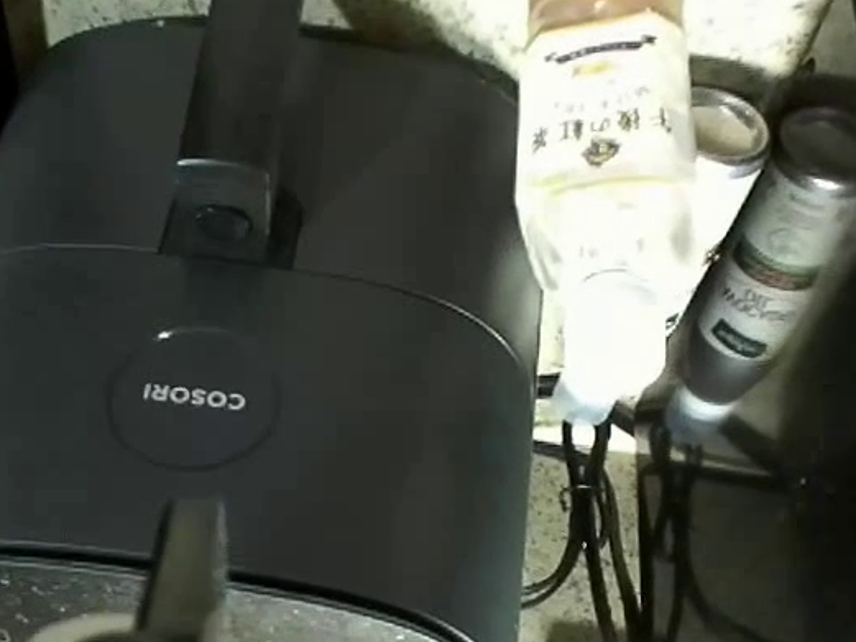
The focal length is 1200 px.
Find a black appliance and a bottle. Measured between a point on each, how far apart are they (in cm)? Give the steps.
Black appliance: at (232, 330), depth ≈ 42.9 cm
Bottle: at (605, 171), depth ≈ 39.1 cm
Offset across the image ≈ 13.4 cm
Depth offset = 42.9 - 39.1 = 3.8 cm
Straight-line distance = sqrt(offset across the image^2 + depth offset^2) = sqrt(13.4^2 + 3.8^2) = 13.9 cm
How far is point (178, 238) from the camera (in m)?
0.440
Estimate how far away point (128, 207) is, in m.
0.461
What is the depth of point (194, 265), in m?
0.444
